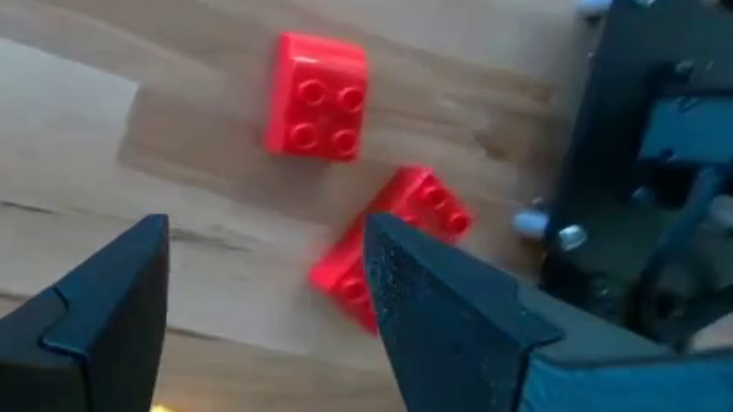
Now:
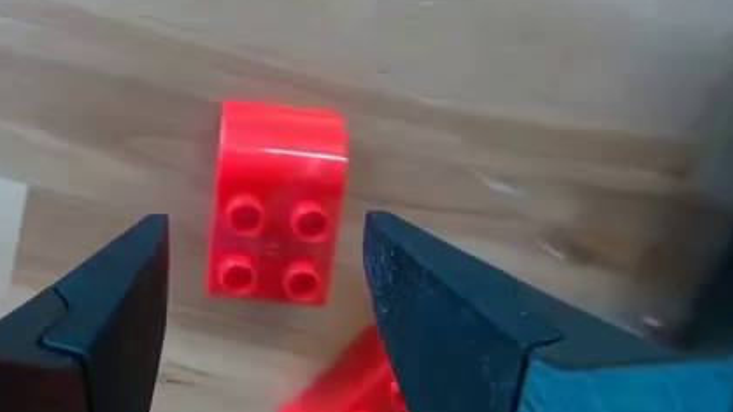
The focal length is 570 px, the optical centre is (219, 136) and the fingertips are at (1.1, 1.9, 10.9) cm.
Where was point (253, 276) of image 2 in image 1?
[314, 136]
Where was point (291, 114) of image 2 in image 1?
[330, 41]
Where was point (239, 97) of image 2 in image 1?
[292, 31]
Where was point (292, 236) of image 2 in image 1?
[340, 108]
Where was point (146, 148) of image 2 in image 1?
[227, 60]
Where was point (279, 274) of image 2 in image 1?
[330, 136]
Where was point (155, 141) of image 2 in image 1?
[234, 55]
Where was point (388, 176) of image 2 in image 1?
[383, 92]
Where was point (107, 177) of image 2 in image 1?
[199, 80]
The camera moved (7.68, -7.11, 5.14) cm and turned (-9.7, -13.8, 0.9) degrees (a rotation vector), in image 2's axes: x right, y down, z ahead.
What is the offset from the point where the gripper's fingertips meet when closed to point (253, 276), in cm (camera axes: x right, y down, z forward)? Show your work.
Same point in image 1: (314, 136)
Lens distortion: small
With the camera's turn undone = (314, 136) rotated by (9.7, 13.8, -0.9) degrees = (466, 32)
Shift in y = 32 - 276 = -244 px
Pixels from centre = 32 - 136 = -104 px
Depth = (focal length * move down - pixels from centre * move ahead) / shift = (570 * (-7.11) - (-104) * 5.14) / (-244) = (-4052.7 - (-534.56)) / (-244) = -3518.14 / (-244) = 14.4 cm
Right of the camera = (x - centre x) * depth / focal length = (253 - 219) * 14.4 / 570 = 0.9 cm
Down from the camera = (y - centre y) * depth / focal length = (276 - 136) * 14.4 / 570 = 3.5 cm
Offset = (right, down, depth) - fingertips = (0.9, 3.5, 14.4) - (1.1, 1.9, 10.9) = (-0.2, 1.6, 3.5) cm
Between the fingers? no
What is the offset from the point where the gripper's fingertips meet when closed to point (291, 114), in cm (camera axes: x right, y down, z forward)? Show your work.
Same point in image 1: (330, 41)
Lens distortion: small
With the camera's turn undone = (330, 41) rotated by (9.7, 13.8, -0.9) degrees = (490, -78)
Shift in x = 490 - 291 = 199 px
Pixels from centre = 490 - 219 = 271 px
Depth = (focal length * move right - pixels from centre * move ahead) / shift = (570 * 7.68 - 271 * 5.14) / 199 = (4377.6 - 1392.94) / 199 = 2984.66 / 199 = 15.0 cm
Right of the camera = (x - centre x) * depth / focal length = (291 - 219) * 15.0 / 570 = 1.9 cm
Down from the camera = (y - centre y) * depth / focal length = (114 - 136) * 15.0 / 570 = -0.6 cm
Offset = (right, down, depth) - fingertips = (1.9, -0.6, 15.0) - (1.1, 1.9, 10.9) = (0.8, -2.5, 4.1) cm
Between the fingers? no
